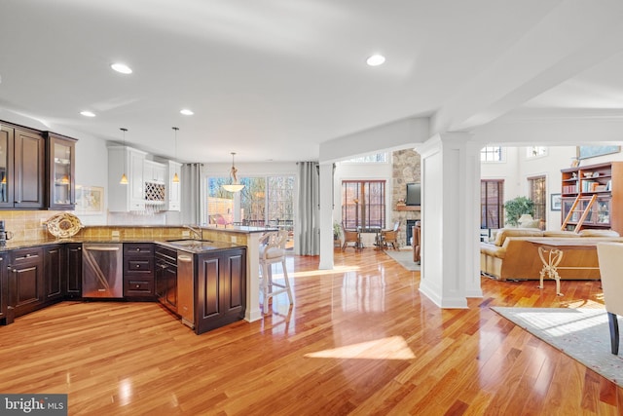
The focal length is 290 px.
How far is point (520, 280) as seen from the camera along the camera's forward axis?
5195 mm

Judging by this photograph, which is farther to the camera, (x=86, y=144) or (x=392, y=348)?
(x=86, y=144)

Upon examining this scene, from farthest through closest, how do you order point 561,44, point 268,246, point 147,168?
point 147,168
point 268,246
point 561,44

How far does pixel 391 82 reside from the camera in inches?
114

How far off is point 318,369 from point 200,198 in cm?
707

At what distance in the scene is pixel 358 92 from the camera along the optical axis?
3156mm

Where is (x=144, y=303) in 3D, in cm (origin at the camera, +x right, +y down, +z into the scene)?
(-232, 132, 400)

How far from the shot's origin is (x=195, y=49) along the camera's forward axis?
229 centimetres

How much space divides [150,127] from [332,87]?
3256mm

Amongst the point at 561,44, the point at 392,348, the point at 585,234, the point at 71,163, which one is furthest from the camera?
the point at 585,234

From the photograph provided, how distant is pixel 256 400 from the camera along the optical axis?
1966mm

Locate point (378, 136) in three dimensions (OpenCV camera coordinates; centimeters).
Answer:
(108, -115, 469)

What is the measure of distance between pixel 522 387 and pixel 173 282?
11.5ft

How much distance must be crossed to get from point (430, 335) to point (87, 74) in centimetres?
426

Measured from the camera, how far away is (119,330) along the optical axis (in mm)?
3084

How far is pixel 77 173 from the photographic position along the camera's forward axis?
5.01 m

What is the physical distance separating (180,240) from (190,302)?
4.69 ft

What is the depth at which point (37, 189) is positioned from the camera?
3.98 m

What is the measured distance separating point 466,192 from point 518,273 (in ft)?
7.24

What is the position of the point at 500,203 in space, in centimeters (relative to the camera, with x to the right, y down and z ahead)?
(677, -17, 1031)

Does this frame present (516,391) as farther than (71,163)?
No

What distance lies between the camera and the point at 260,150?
6.53 meters
